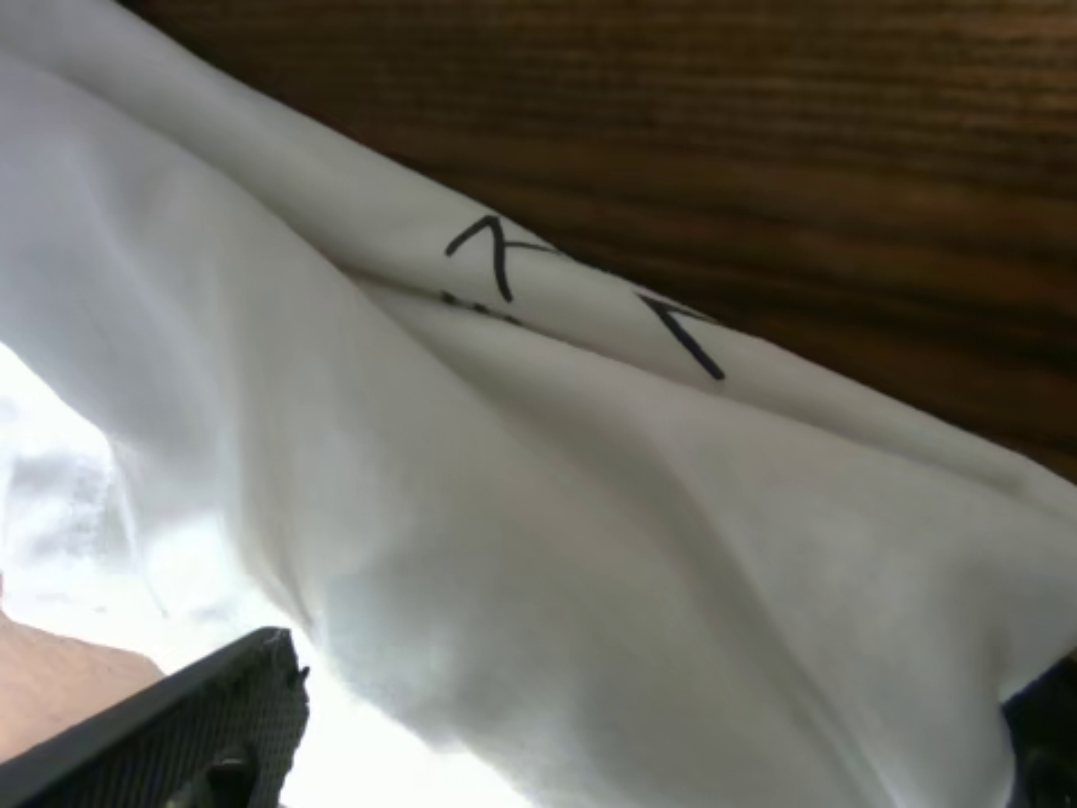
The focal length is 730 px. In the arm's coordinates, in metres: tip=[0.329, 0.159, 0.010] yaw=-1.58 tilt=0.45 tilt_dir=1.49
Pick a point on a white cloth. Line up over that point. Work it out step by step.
White cloth: pixel (658, 580)
Spot straight below the gripper: (638, 668)
Offset right in the picture ≈ 0.002 m
Offset up in the picture ≈ 0.013 m
Picture right, in the arm's axes = (cos(yaw), sin(yaw)) = (cos(-1.58), sin(-1.58)) = (-0.009, -1.000)
Picture up, in the arm's axes = (-sin(yaw), cos(yaw)) = (1.000, -0.009)
Move = offset right × picture right + offset up × picture up = 0.002 × (-0.009, -1.000) + 0.013 × (1.000, -0.009) = (0.013, -0.002) m
Goal = tip + move = (0.329, 0.159) + (0.013, -0.002) = (0.342, 0.157) m
Length of the move = √(0.013² + (-0.002)²) = 0.013 m
Lined up before the move (within 0.02 m)? 0.013 < 0.02, so yes
